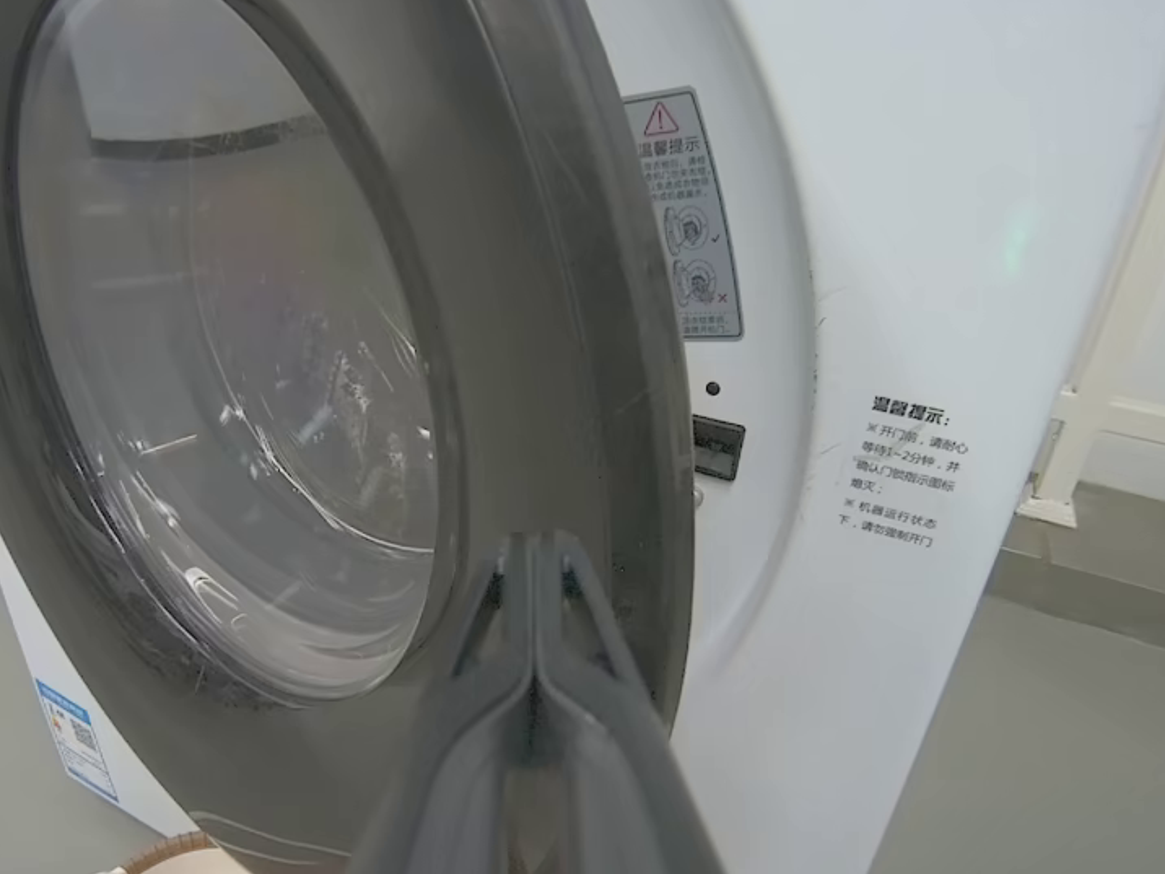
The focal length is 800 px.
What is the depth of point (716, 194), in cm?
27.1
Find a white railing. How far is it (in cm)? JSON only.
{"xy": [1089, 414], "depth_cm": 101.5}
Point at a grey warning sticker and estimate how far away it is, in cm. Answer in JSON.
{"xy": [677, 165], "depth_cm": 27.4}
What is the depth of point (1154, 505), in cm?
115.6
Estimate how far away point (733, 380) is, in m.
0.295
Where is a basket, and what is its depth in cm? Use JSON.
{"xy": [178, 869], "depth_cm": 53.4}
